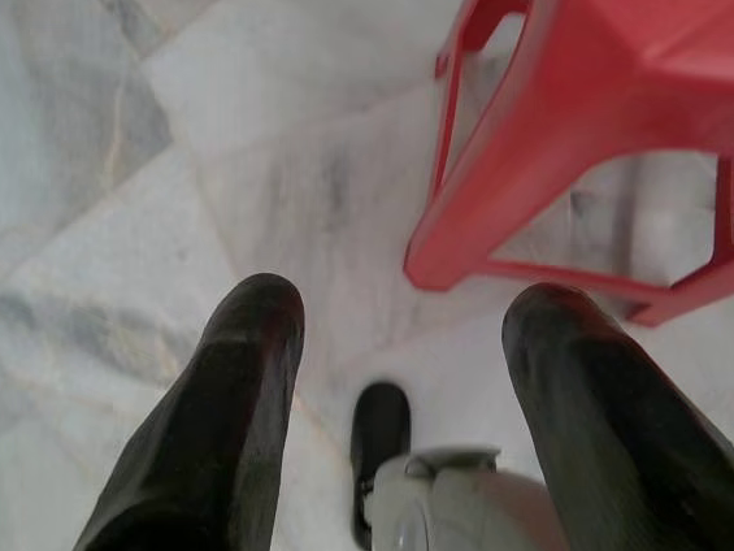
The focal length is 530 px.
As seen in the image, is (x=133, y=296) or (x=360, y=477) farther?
(x=133, y=296)

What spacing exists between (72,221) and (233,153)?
22.8 cm

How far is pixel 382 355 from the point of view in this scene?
2.110 ft

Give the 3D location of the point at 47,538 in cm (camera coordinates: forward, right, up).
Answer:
(60.7, -38.1, -31.4)

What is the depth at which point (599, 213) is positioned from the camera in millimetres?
675

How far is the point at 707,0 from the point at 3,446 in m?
0.790

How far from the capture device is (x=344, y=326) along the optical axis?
649 mm

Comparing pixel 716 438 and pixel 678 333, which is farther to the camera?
pixel 678 333

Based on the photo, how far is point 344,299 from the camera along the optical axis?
2.150 ft

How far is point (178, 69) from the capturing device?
0.715m

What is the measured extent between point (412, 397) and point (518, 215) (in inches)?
12.23

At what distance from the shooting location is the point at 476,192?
393mm

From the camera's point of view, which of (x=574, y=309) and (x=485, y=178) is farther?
(x=485, y=178)

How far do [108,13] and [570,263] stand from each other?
72.2 cm

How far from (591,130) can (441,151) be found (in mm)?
299

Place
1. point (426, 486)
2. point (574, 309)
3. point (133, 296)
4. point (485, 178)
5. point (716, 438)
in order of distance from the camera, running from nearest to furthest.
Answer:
point (716, 438), point (574, 309), point (426, 486), point (485, 178), point (133, 296)

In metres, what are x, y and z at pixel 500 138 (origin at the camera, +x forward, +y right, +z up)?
(0.329, 0.084, 0.086)

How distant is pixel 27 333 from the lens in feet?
2.136

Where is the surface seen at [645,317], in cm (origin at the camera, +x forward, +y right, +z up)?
(61.9, 33.2, -5.1)

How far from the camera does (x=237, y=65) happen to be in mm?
714

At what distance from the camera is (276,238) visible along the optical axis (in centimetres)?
67.0

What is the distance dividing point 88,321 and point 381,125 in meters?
0.454

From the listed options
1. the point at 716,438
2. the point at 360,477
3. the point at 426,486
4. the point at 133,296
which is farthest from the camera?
the point at 133,296
